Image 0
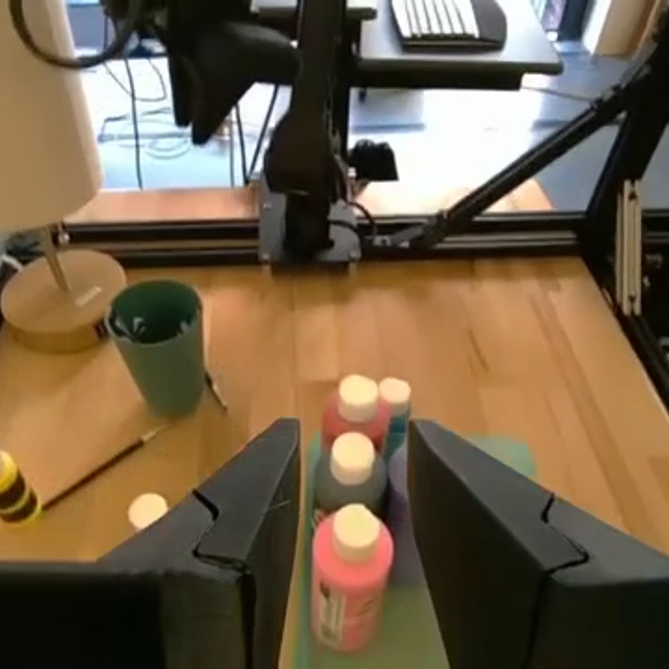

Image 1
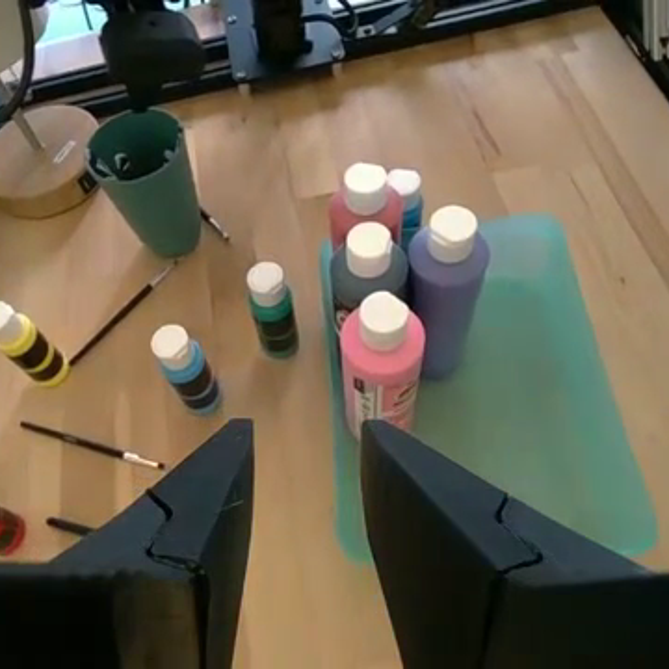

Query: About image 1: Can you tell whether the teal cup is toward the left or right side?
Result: left
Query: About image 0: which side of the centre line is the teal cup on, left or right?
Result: left
